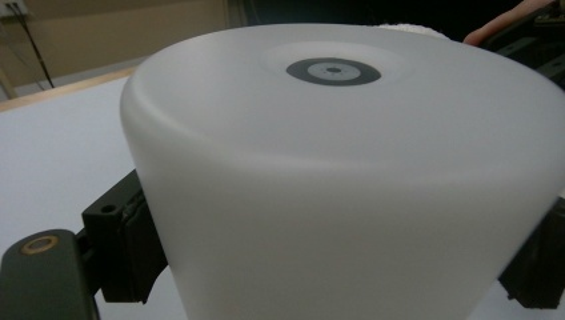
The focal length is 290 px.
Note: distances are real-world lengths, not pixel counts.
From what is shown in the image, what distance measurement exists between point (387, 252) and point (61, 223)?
0.692ft

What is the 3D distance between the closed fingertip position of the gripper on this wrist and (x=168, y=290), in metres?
0.098

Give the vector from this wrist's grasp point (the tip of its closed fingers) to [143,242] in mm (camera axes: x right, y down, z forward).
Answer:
(-45, 14, -40)

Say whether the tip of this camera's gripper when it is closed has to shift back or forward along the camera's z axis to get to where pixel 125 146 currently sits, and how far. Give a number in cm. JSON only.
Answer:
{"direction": "forward", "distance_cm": 14.0}

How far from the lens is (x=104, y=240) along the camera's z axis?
0.224 feet

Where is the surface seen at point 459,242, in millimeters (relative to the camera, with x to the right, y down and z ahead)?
(29, 13, 47)

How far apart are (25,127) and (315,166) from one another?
0.349 meters

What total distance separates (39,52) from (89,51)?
0.184 m

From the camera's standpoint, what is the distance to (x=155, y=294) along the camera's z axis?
14.8cm

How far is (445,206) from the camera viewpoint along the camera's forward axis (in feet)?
0.146

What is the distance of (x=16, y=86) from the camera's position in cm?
124.5

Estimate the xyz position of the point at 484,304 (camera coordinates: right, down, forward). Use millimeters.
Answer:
(100, 72, 142)

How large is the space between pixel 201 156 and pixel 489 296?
0.168 meters

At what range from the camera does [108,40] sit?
1343 millimetres

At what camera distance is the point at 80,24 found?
125.5 cm

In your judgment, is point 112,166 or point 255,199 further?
point 112,166

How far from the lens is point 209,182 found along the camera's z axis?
0.048 m

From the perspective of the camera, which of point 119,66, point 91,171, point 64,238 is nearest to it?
point 64,238

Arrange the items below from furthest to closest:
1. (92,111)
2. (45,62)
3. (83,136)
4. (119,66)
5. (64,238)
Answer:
1. (119,66)
2. (45,62)
3. (92,111)
4. (83,136)
5. (64,238)

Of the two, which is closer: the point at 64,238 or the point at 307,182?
the point at 307,182

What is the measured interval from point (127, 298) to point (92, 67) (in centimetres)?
161.5

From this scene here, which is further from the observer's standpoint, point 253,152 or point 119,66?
point 119,66

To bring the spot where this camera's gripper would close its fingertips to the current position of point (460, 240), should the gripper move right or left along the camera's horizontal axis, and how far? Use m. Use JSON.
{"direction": "right", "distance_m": 0.019}

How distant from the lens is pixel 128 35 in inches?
54.32

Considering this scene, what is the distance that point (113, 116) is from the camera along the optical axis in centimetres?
29.7

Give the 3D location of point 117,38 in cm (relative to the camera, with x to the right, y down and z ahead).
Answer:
(-78.1, -58.0, 136.1)

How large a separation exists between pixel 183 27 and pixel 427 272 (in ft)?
5.671
